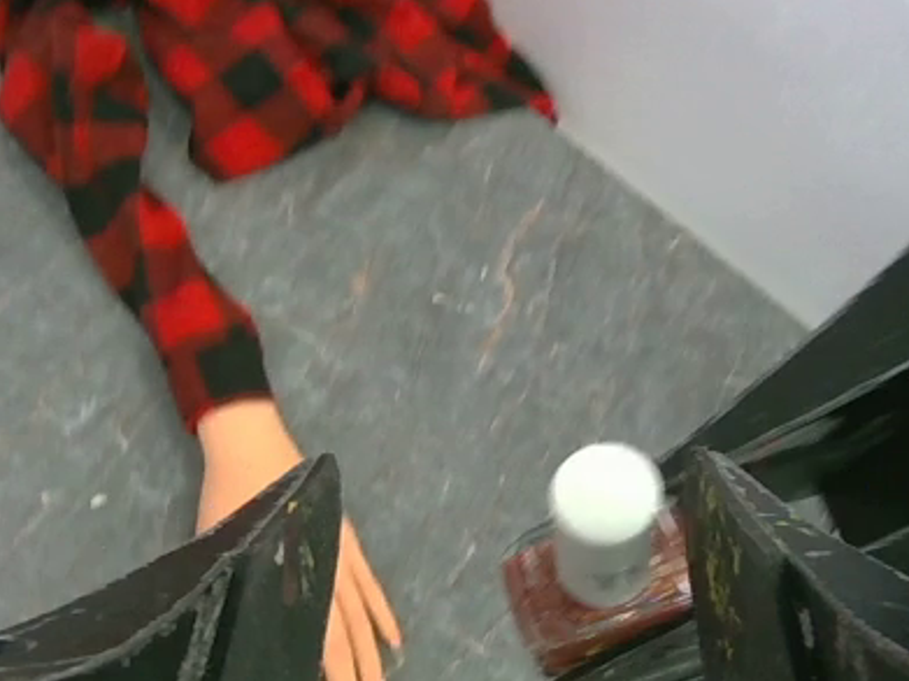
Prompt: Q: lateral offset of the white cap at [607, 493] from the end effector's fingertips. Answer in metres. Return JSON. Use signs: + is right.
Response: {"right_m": 0.014}

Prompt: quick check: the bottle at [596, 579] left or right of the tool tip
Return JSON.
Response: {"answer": "right"}

